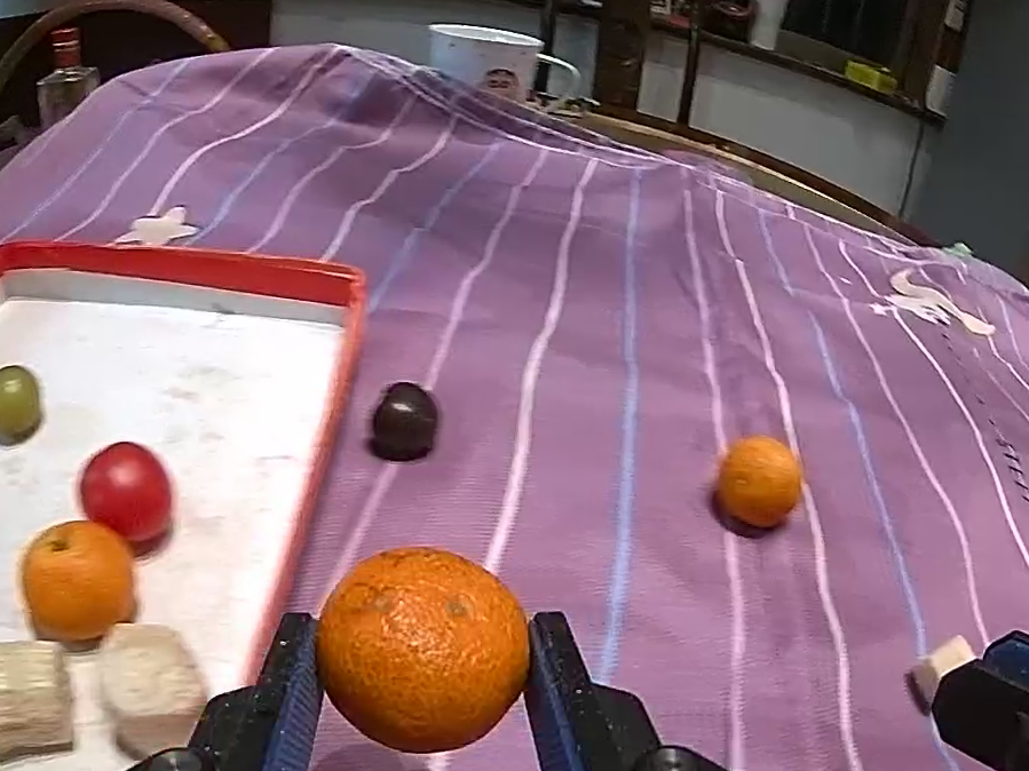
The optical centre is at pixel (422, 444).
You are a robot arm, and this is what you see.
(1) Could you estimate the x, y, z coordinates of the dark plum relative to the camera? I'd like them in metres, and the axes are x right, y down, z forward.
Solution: -0.006, -0.010, 0.251
